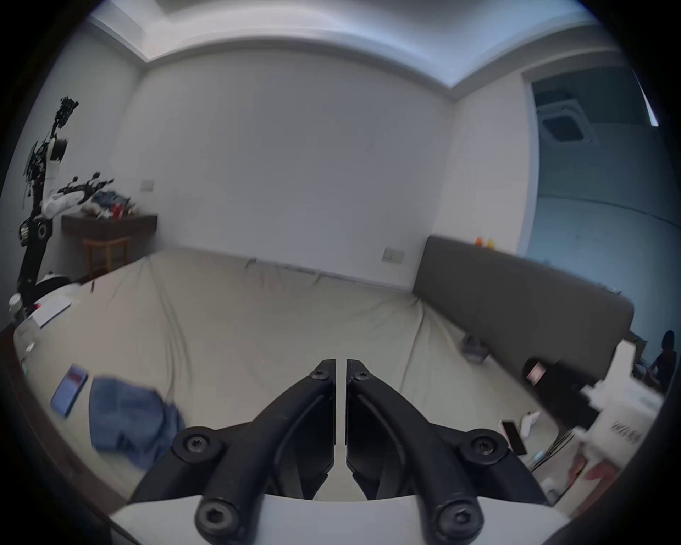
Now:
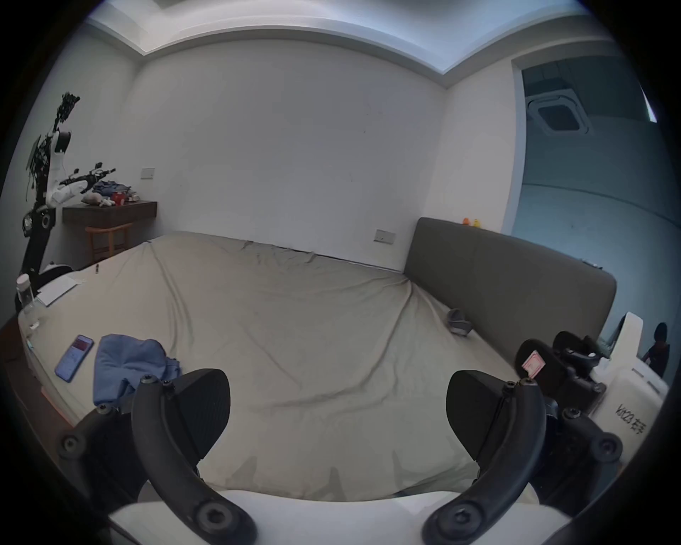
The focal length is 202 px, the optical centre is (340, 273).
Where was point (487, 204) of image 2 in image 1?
[501, 223]
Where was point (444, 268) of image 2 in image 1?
[456, 289]
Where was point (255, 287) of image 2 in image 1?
[260, 314]
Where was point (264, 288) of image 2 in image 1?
[268, 316]
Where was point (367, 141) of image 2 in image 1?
[375, 155]
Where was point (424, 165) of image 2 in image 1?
[433, 180]
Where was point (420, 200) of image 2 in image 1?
[430, 217]
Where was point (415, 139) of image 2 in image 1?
[425, 153]
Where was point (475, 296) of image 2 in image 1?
[490, 320]
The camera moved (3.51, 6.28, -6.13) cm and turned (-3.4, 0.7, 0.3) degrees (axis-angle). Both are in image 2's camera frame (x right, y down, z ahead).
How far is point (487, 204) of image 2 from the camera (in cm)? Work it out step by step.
In image 1: (501, 223)
Lens distortion: too large to triangulate
Depth ≈ 94.7 cm
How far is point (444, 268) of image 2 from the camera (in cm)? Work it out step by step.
In image 1: (456, 289)
Lens distortion: too large to triangulate
Depth ≈ 118.3 cm
